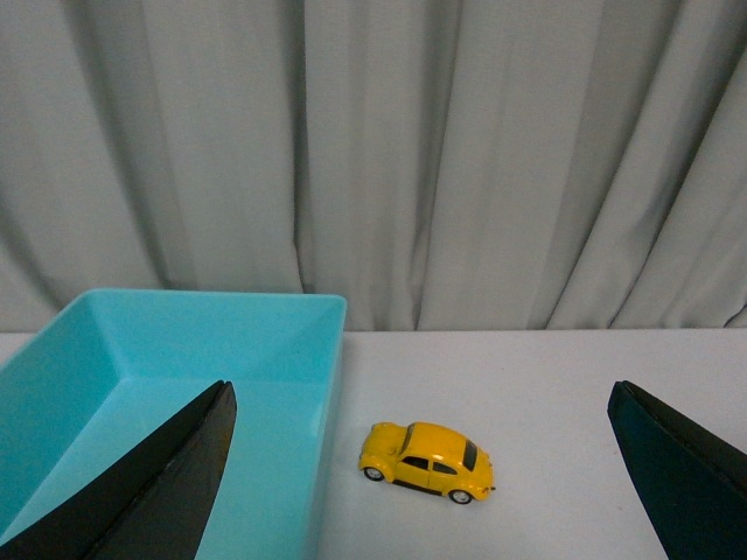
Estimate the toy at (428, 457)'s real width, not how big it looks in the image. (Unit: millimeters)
50 mm
